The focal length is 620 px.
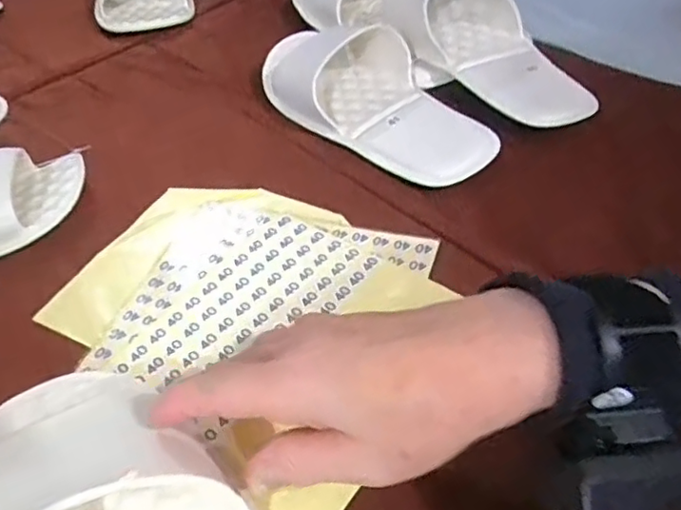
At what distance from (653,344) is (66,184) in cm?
39.6

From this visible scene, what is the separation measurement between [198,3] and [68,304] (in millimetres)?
447

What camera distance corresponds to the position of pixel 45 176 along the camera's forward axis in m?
0.466

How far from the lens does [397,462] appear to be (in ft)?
0.724

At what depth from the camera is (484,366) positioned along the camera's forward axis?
8.50 inches

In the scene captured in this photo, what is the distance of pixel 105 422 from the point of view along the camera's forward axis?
27.8 cm

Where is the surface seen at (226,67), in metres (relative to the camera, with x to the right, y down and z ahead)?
(-0.110, -0.182, 0.602)

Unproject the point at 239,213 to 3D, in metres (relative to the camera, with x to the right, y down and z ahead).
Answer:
(-0.070, -0.028, 0.427)

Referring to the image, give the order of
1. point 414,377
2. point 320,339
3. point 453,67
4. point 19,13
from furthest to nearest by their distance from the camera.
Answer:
point 19,13 → point 453,67 → point 320,339 → point 414,377

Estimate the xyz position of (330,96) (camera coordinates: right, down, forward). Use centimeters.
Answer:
(-0.8, -13.1, 51.4)

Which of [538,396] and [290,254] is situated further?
[290,254]

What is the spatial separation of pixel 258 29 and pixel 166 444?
1.665 feet

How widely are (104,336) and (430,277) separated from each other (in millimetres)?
195

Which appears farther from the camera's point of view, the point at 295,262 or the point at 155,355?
the point at 295,262

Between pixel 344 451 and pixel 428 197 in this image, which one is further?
pixel 428 197

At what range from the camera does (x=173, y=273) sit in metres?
0.393

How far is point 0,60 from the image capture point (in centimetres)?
66.1

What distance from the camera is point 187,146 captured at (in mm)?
497

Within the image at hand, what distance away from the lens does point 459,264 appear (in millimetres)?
377

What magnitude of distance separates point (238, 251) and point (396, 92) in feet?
0.647

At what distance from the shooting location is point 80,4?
71.4 cm

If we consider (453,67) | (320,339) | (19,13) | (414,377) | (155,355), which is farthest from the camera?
(19,13)

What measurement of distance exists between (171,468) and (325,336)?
0.091 meters
